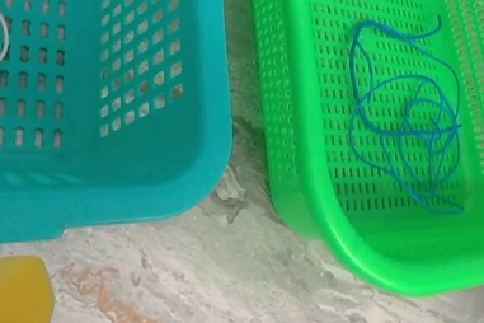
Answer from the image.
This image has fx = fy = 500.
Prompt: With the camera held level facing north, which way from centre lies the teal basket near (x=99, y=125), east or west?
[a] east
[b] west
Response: [b] west

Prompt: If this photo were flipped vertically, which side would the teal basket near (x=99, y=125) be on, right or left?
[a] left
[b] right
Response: [a] left

